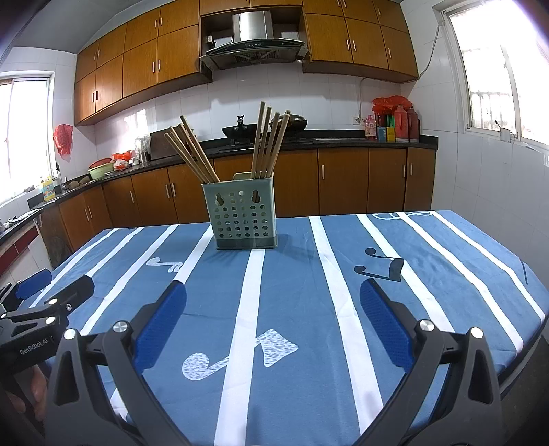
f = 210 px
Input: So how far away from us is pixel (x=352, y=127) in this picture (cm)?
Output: 188.2
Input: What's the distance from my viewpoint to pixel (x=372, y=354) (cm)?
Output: 18.5
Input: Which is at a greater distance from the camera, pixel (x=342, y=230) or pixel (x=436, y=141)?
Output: pixel (x=436, y=141)
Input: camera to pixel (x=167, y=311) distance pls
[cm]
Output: 8.8
